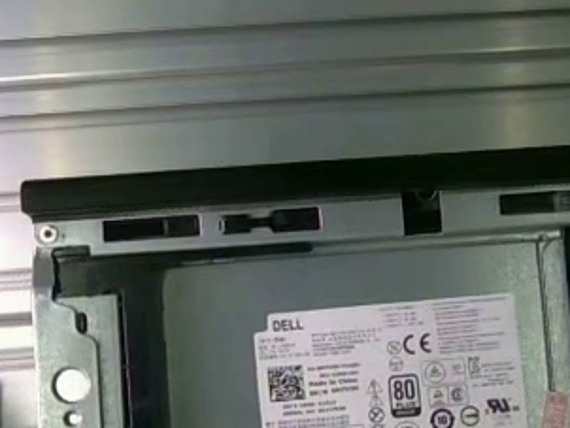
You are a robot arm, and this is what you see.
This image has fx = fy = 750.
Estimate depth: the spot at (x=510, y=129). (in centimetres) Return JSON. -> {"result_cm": 39.9}
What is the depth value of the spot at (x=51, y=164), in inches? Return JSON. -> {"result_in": 14.9}
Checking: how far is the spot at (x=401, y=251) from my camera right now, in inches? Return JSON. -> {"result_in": 8.7}
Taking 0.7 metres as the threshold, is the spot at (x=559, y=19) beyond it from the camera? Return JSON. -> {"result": false}
